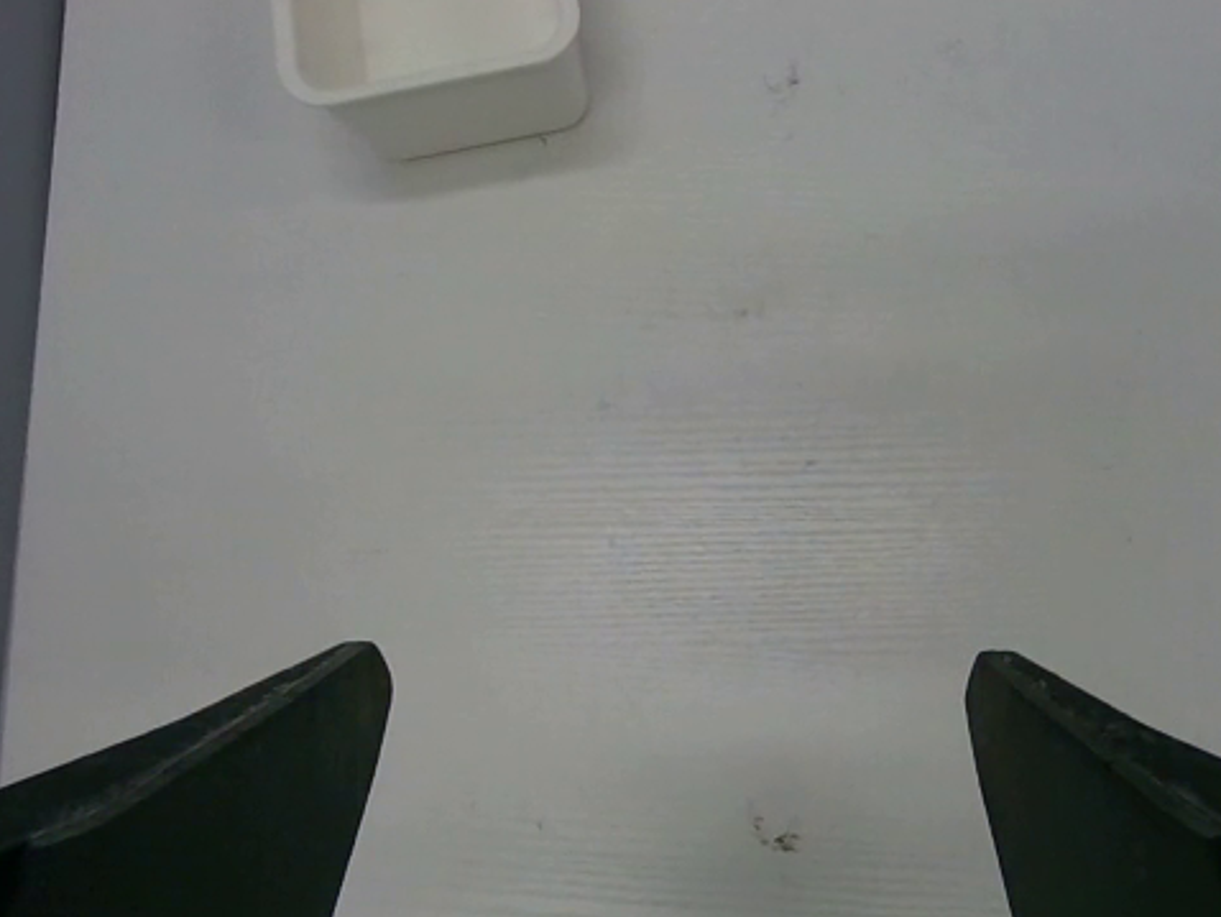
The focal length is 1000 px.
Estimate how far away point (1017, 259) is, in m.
0.35
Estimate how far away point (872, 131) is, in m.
0.36
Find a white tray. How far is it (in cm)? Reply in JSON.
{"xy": [430, 34], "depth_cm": 37.6}
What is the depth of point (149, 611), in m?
0.36
